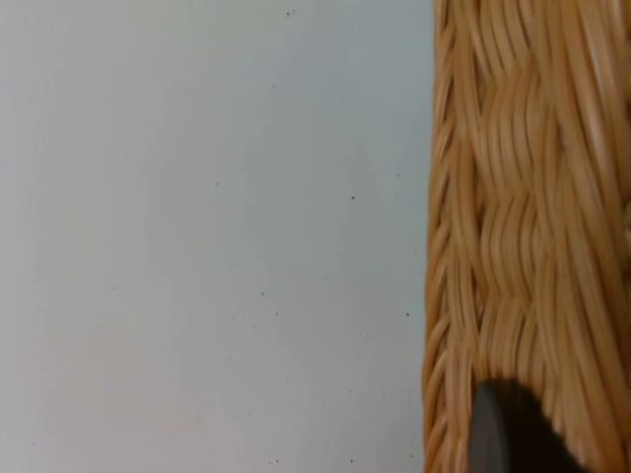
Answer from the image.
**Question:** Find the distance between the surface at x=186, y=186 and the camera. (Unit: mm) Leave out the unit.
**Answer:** 230

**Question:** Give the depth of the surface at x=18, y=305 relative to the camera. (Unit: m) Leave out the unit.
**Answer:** 0.197

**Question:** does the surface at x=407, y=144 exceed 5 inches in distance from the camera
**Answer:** yep

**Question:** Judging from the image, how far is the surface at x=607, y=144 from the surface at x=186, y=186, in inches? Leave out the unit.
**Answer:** 6.4

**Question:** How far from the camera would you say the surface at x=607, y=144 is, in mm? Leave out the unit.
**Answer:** 102

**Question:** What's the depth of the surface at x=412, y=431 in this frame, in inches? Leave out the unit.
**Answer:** 10.2

